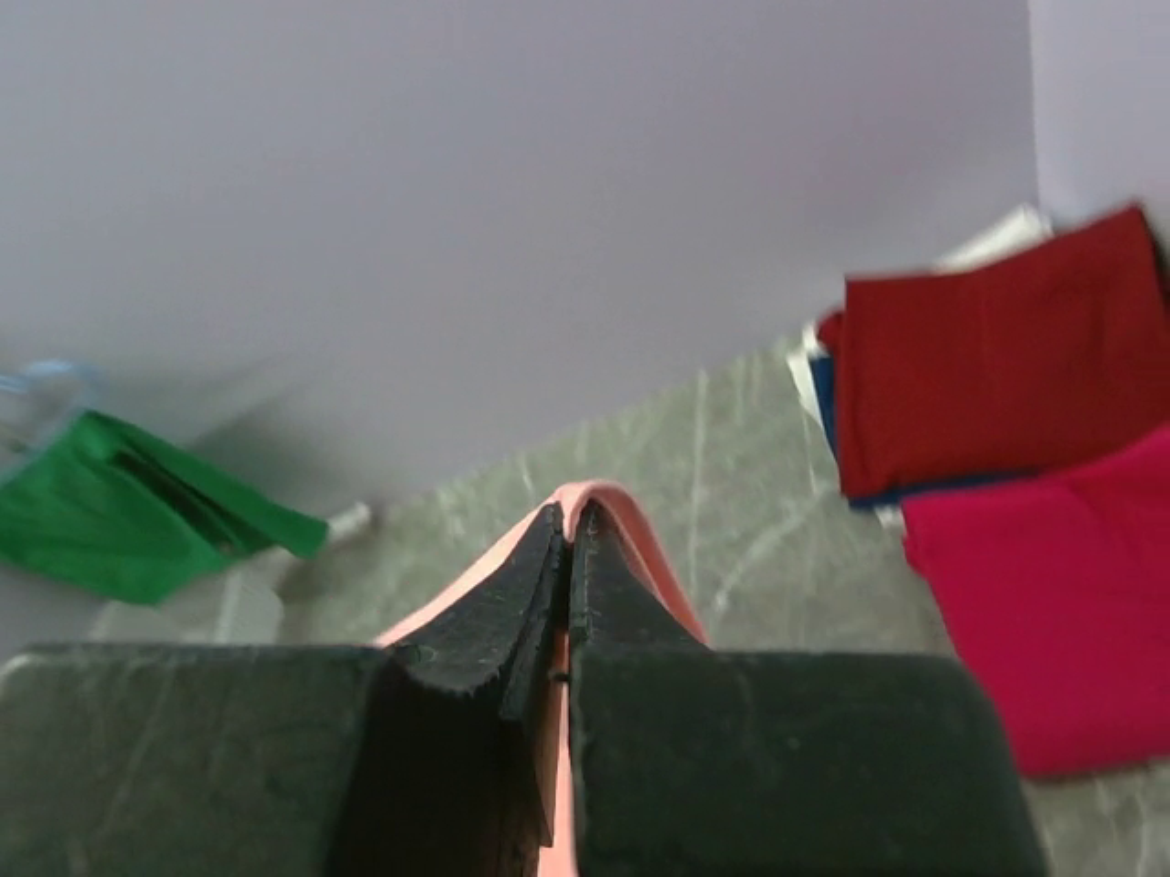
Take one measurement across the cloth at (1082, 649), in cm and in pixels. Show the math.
Physical span ≈ 19.3 cm
Edges: (1034, 479), (1115, 764)
Span in pixels = √((1115 - 1034)² + (764 - 479)²) = 296 px
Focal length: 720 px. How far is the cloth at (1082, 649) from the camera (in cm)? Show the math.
Depth = focal length · physical span / span in pixels = 720 · 19.3 / 296 = 46.9 cm
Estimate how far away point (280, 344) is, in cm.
73.1
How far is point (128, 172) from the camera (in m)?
0.581
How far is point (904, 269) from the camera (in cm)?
72.9
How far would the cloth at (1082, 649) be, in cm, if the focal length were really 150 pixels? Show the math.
Depth = focal length · physical span / span in pixels = 150 · 19.3 / 296 = 9.8 cm
